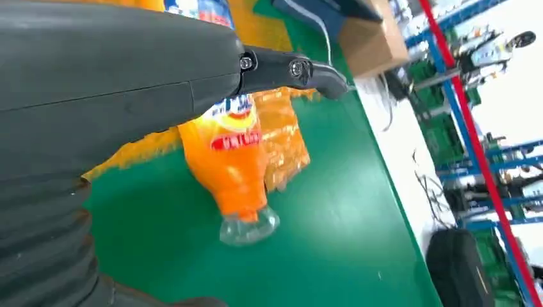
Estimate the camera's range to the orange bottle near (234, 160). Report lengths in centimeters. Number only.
29.8
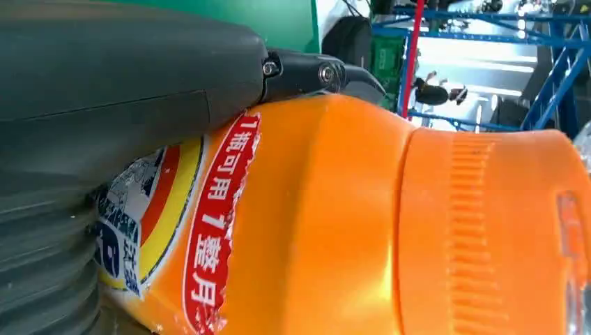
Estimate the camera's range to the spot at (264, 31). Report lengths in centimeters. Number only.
62.1
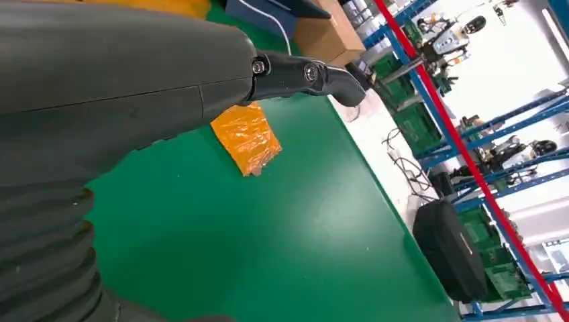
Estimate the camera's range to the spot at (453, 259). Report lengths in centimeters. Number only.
82.7
